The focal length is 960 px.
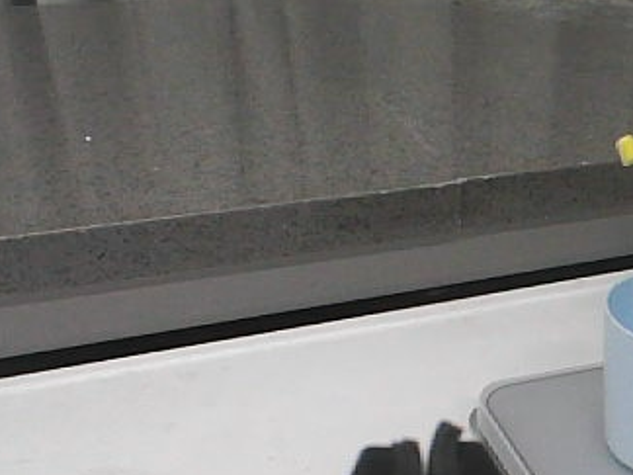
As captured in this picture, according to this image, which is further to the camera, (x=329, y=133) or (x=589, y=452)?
(x=329, y=133)

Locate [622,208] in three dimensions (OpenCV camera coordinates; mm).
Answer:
(228, -22, 700)

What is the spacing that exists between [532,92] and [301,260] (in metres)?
0.298

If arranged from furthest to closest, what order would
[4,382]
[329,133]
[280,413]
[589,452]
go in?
[329,133], [4,382], [280,413], [589,452]

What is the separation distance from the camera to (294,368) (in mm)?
625

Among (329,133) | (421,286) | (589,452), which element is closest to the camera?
(589,452)

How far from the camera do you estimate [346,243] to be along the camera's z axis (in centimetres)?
65.0

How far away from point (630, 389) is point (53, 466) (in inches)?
12.47

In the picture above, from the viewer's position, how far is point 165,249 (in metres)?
0.619

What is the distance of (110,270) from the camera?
616 millimetres

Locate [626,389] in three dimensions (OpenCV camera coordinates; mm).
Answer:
(147, 72, 440)

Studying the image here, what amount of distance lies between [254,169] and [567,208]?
22.6 cm

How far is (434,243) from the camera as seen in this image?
0.678 meters

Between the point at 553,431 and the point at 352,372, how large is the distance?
0.161 meters

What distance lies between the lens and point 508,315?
2.210 ft

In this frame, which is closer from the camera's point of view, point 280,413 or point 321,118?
point 280,413

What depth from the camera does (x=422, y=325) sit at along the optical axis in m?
0.665

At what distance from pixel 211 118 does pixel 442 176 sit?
0.217 meters

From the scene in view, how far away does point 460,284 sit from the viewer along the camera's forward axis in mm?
703

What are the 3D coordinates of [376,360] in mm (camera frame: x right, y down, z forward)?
(39, 81, 627)

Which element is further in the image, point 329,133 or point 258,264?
point 329,133

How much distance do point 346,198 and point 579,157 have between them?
7.15 inches

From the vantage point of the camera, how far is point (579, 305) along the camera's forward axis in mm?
681
